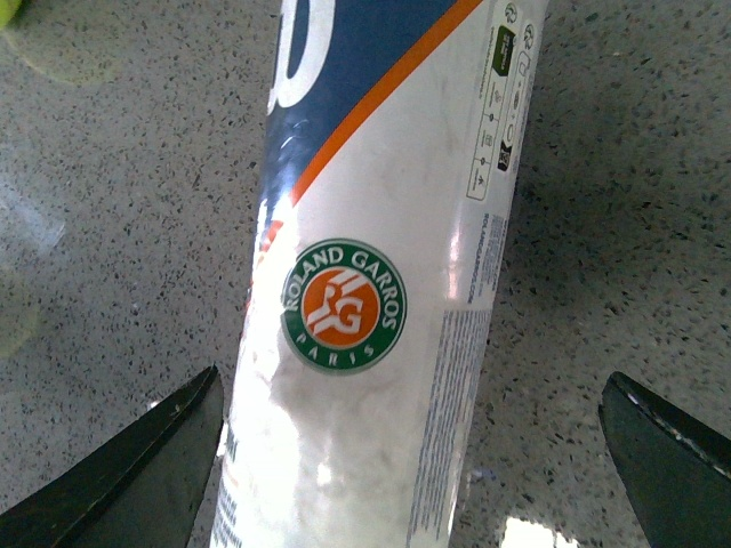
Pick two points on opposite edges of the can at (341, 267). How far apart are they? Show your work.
Actual size ≈ 5.8 cm
Endpoints: (255, 256), (495, 289)
Size in pixels = sqrt((495 - 255)^2 + (289 - 256)^2) = 242 px
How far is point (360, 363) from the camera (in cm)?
9.7
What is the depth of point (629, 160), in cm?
14.6
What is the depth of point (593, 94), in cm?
15.0
